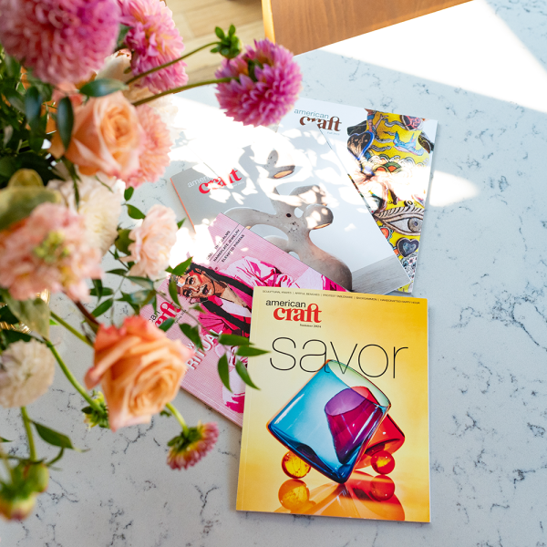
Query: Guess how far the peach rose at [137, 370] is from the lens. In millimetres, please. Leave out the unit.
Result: 508
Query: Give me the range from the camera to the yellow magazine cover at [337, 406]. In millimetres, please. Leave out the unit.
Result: 800
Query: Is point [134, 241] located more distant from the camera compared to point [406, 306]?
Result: No
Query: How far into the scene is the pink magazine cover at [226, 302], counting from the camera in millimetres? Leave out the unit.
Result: 847
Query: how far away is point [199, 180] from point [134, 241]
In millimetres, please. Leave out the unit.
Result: 325
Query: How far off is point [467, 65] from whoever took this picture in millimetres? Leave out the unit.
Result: 966
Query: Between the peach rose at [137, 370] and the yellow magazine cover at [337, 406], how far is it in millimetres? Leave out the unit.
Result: 354
